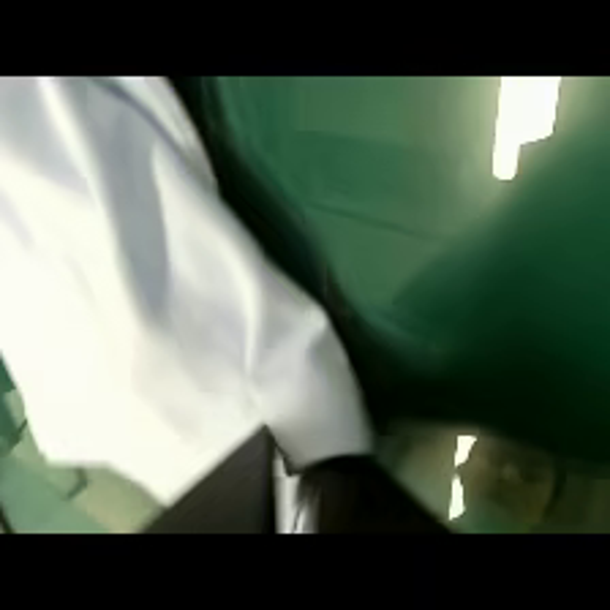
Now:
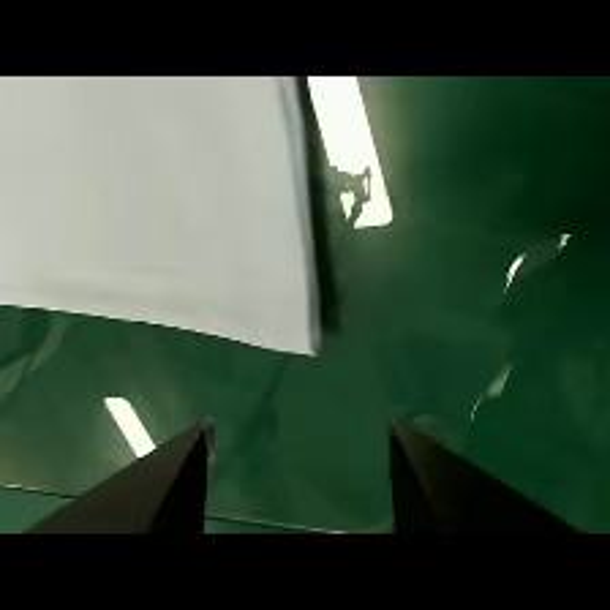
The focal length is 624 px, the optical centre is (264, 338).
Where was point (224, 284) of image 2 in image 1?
out of view
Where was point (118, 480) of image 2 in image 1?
on the gripper
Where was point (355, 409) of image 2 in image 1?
out of view
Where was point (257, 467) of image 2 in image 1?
out of view
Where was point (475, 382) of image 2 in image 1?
out of view
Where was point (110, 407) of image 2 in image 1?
out of view
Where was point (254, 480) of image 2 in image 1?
out of view
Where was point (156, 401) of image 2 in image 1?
out of view
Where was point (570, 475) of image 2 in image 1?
out of view
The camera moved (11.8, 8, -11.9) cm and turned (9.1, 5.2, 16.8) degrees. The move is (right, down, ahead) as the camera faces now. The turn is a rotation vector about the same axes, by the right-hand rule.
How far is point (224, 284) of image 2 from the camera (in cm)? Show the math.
Same point in image 1: out of view, so can't triangulate
Depth by eye ≈ 23.8 cm
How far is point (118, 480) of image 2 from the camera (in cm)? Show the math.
Same point in image 1: it moves with the camera, so can't triangulate
Depth by eye ≈ 12.4 cm
